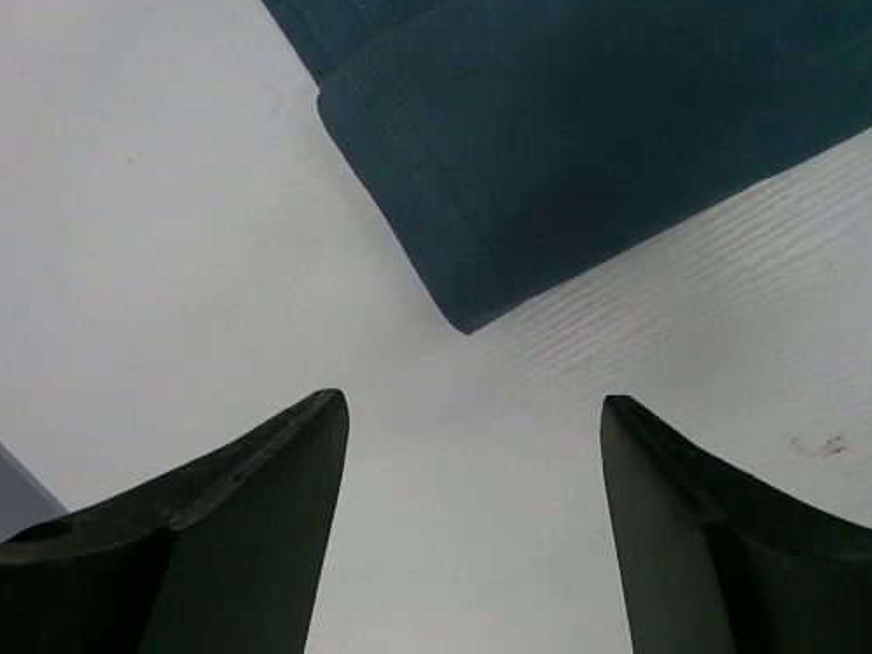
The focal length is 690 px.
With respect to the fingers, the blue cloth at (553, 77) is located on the right.
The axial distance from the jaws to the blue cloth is 0.083 metres.
